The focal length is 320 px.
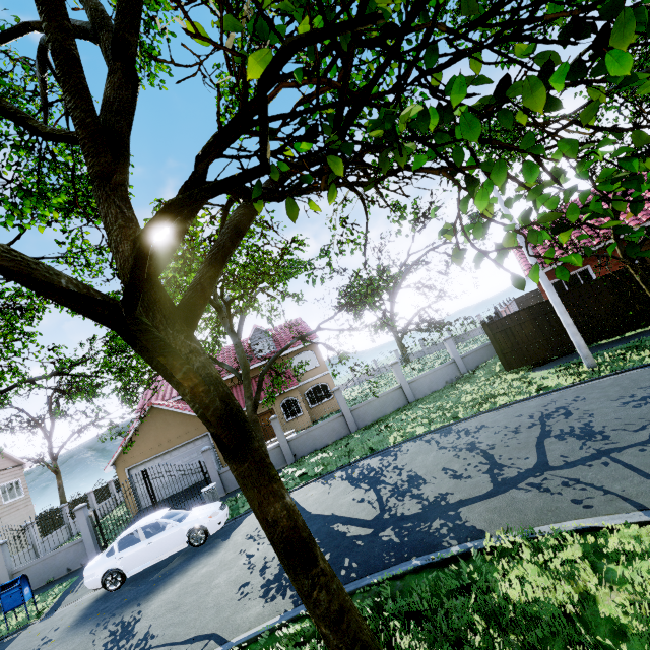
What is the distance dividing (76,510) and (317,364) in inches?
705

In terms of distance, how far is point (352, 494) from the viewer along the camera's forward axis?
379 inches

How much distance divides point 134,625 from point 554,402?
41.1ft

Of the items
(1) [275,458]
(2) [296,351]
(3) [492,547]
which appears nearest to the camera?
(3) [492,547]

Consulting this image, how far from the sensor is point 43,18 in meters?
3.17

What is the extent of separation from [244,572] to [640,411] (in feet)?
32.2

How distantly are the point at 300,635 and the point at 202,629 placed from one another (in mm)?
2676

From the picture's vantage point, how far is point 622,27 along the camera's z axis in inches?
42.2

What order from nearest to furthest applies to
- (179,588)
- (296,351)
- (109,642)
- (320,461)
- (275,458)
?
1. (109,642)
2. (179,588)
3. (320,461)
4. (275,458)
5. (296,351)

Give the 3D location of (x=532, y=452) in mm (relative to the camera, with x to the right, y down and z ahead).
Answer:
(4775, 2931, 7473)

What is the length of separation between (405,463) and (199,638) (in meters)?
6.52

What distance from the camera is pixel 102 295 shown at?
9.00 feet

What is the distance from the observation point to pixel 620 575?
3846 millimetres

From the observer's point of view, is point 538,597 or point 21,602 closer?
point 538,597

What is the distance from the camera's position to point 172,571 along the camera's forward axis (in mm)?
9883

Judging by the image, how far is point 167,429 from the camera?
66.2 ft

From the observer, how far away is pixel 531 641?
346 centimetres

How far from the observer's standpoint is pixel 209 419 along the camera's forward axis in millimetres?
3375

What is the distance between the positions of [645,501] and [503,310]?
67.7 ft

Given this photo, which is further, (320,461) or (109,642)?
(320,461)

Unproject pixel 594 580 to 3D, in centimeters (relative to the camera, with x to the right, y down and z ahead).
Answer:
(321, 304, 387)

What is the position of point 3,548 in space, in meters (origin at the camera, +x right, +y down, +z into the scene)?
(-14.22, 9.91, 14.38)

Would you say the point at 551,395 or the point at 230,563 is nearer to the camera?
the point at 230,563
